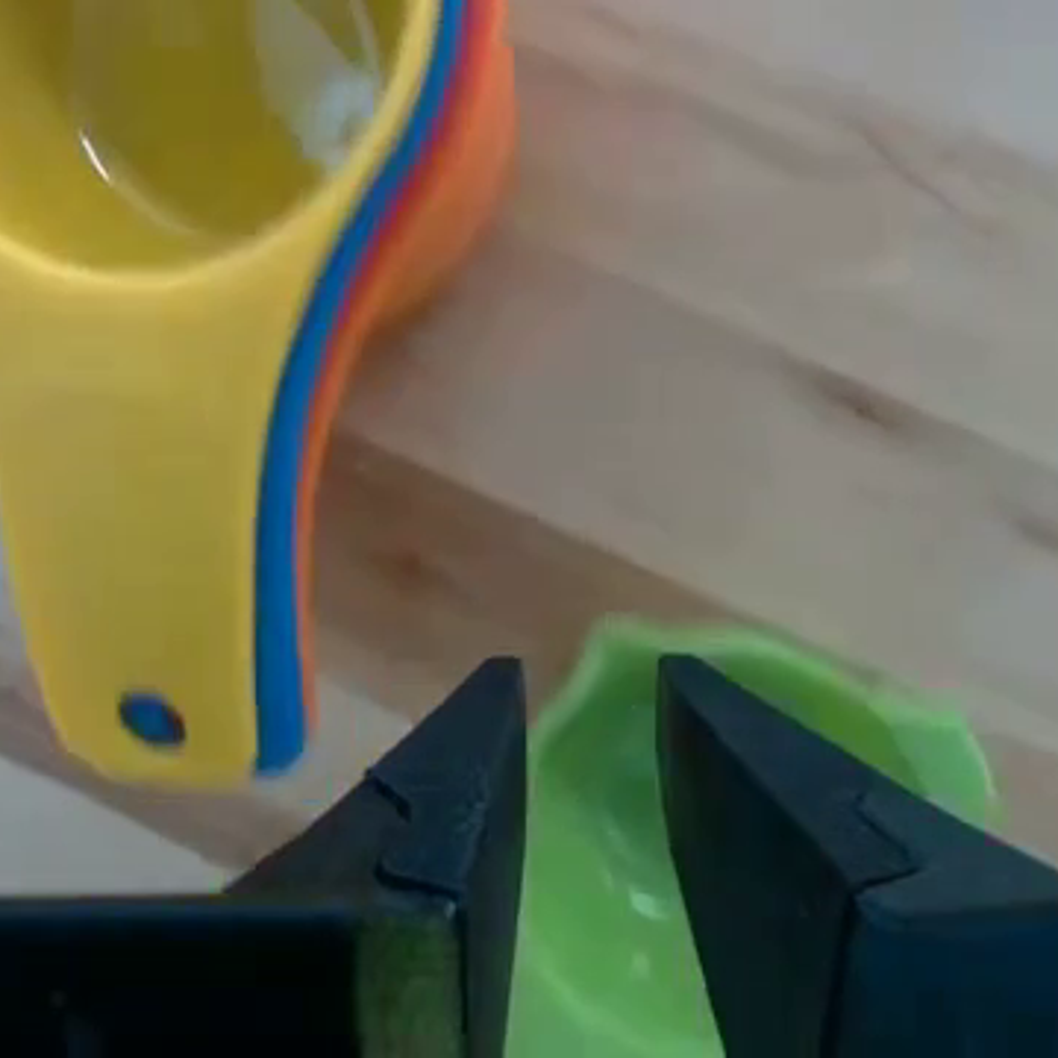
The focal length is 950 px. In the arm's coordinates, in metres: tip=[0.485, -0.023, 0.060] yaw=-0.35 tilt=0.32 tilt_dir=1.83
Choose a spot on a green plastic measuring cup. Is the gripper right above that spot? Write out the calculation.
Green plastic measuring cup: pixel (603, 985)
Spot straight below the gripper: (618, 641)
Gap right in the image ≈ -0.001 m
Gap up in the image ≈ -0.056 m
Image right, in the arm's axes = (cos(yaw), sin(yaw)) = (cos(-0.35), sin(-0.35)) = (0.939, -0.343)
Image up, in the arm's axes = (-sin(yaw), cos(yaw)) = (0.343, 0.939)
Move = gap right × image right + gap up × image up = -0.001 × (0.939, -0.343) + (-0.056) × (0.343, 0.939) = (-0.020, -0.052) m
Goal = tip + move = (0.485, -0.023) + (-0.020, -0.052) = (0.465, -0.075) m
Distance to move = √((-0.020)² + (-0.052)²) = 0.056 m
Lined up (within 0.02 m)? 0.056 ≥ 0.02, so no
